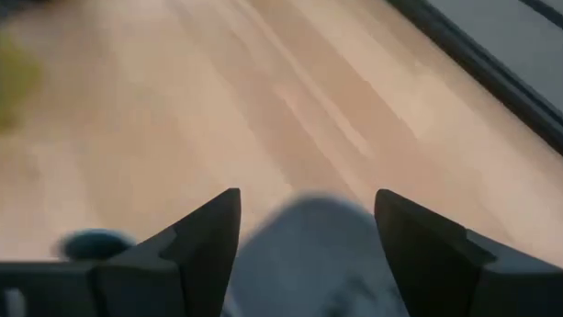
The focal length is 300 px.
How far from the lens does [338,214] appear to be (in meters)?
0.287

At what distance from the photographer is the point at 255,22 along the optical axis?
404 millimetres

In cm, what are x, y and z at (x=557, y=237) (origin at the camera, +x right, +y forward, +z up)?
(24.9, 26.6, -7.2)

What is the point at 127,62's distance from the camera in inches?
15.79

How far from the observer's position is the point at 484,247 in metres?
0.064

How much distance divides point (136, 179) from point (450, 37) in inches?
15.72

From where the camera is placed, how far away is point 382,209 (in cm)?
10.1

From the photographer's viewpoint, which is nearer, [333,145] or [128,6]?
[333,145]

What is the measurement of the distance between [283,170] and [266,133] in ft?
0.160

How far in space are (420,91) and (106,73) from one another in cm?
40.1

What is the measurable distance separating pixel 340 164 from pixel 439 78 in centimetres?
15.9

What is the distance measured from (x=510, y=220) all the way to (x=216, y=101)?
1.088ft

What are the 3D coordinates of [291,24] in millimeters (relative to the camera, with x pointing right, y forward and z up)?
(14, 397, 180)

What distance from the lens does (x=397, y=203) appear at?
3.57 inches

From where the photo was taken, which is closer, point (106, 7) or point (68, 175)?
point (68, 175)

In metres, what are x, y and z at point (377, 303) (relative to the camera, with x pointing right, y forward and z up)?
(0.082, 0.251, -0.123)

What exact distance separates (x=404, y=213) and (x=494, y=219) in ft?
0.846

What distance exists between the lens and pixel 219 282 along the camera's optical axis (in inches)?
3.18

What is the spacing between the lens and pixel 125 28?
16.77 inches

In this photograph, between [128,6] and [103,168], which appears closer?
[103,168]

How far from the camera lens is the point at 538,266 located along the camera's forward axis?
5.8 cm

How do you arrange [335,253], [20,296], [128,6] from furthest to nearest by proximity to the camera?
[128,6]
[335,253]
[20,296]

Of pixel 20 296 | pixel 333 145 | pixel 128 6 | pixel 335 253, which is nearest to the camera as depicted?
pixel 20 296
